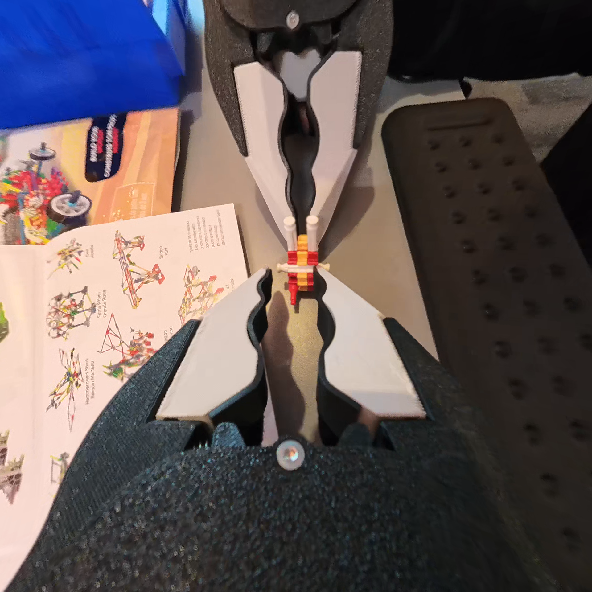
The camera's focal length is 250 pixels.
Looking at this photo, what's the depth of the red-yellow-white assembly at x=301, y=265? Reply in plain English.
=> The picture puts the red-yellow-white assembly at x=301, y=265 at a depth of 153 millimetres.
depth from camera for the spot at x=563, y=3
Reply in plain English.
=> From where the picture was taken, the spot at x=563, y=3 is about 177 millimetres away.
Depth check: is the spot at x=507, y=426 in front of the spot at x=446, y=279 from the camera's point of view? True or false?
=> true
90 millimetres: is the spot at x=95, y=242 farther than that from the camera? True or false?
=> true
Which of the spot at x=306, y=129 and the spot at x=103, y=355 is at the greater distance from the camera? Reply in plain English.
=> Comparing the spot at x=306, y=129 with the spot at x=103, y=355, the object at greater depth is the spot at x=306, y=129.
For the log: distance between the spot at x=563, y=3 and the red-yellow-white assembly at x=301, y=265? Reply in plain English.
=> The 3D distance between the spot at x=563, y=3 and the red-yellow-white assembly at x=301, y=265 comes to 268 millimetres.
